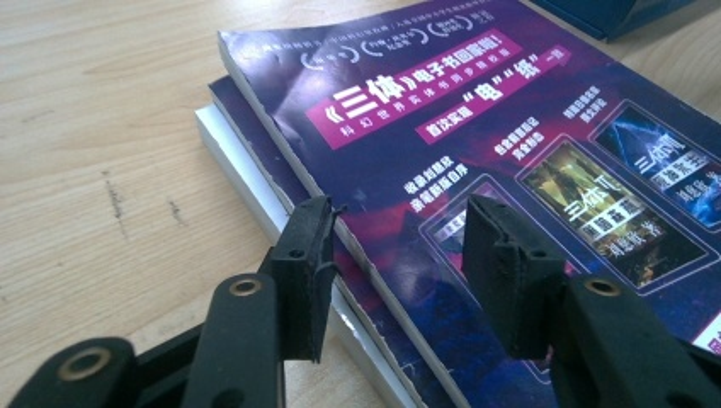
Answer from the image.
Has the spot at pixel (175, 284) got more than 8 inches of space between it and the camera? Reply YES or NO.
NO.
Okay, the spot at pixel (136, 89) versus the spot at pixel (106, 208): which one's closer to the camera?
The spot at pixel (106, 208).
How far away does the spot at pixel (164, 58) sit from the point where this was shot?
8.7 inches.
For this image, determine the depth of the spot at pixel (261, 225).
6.2 inches.
What's the distance from my viewpoint to the spot at pixel (633, 182)?
5.8 inches.
depth of the spot at pixel (403, 53)
7.4 inches.
Please give distance of the spot at pixel (136, 89) from the spot at pixel (403, 53).
5.8 inches.
